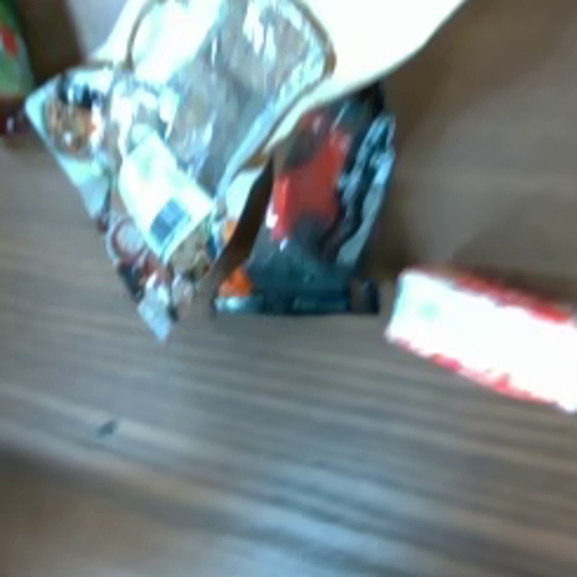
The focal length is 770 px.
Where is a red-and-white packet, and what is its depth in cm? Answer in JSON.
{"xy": [524, 345], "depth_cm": 25.5}
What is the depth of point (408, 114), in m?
0.331
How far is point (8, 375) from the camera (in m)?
0.439
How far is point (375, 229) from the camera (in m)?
0.336
